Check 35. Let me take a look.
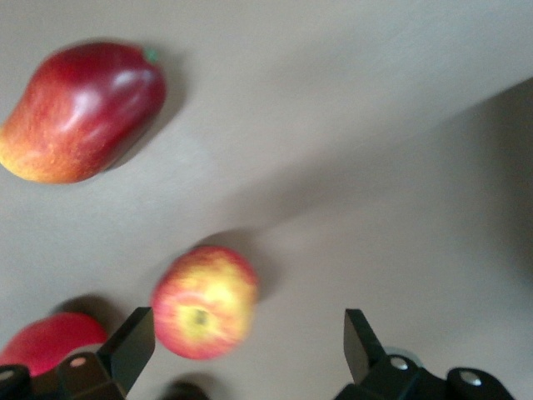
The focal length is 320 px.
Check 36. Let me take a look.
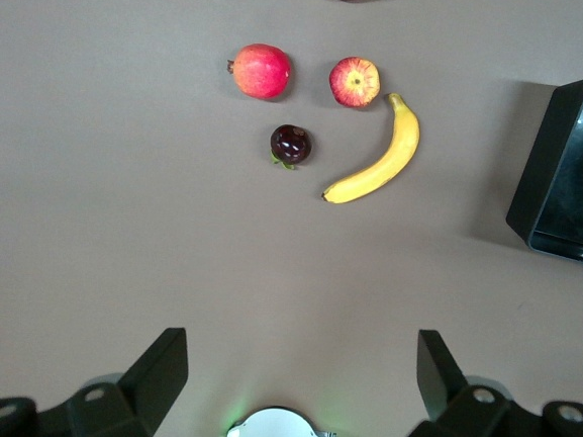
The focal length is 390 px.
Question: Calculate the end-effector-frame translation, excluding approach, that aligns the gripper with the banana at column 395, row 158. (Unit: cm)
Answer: 11 cm right; 9 cm up

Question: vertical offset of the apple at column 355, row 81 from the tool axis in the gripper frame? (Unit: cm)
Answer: 19 cm up

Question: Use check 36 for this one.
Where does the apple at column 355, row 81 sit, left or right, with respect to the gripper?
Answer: right

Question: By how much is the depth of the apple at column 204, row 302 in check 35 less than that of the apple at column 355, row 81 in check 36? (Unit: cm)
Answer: 33 cm

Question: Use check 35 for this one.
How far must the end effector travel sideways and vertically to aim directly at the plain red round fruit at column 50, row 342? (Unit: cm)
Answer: 14 cm left; 4 cm down

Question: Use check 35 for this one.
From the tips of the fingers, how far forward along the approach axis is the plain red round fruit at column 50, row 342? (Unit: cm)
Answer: around 6 cm

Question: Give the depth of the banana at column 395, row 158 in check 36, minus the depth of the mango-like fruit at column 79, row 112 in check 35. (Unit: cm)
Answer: 39 cm

